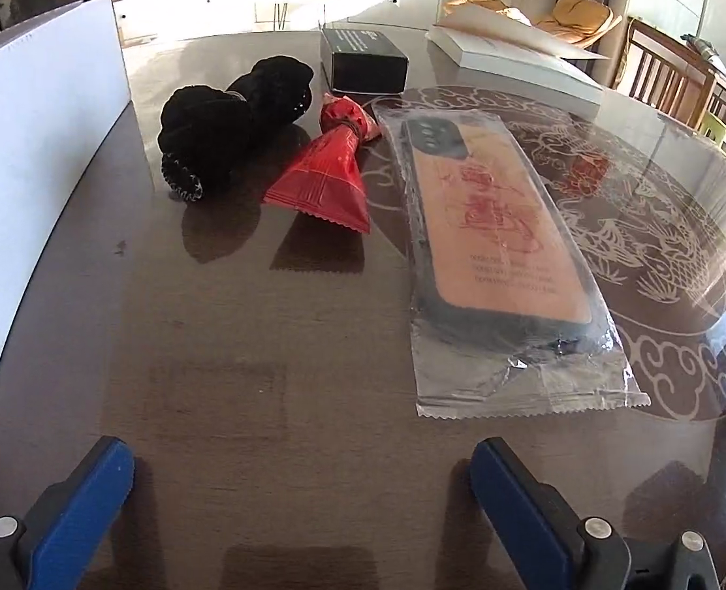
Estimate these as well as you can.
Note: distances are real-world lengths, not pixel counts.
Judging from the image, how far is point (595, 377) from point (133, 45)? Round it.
About 3.04 m.

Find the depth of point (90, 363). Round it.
About 0.12 m.

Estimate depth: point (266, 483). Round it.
About 0.10 m.

